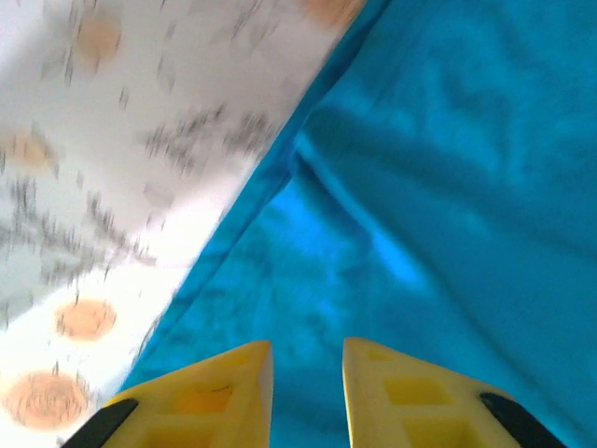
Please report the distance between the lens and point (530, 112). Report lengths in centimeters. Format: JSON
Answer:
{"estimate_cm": 17.5}
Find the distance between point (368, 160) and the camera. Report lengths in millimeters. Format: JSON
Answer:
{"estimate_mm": 159}
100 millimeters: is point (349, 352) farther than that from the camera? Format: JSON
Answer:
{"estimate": false}
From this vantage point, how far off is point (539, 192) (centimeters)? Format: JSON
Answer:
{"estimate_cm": 18.7}
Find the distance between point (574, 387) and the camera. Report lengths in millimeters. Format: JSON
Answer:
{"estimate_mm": 224}
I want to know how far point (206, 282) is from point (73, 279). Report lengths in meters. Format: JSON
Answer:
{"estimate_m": 0.051}
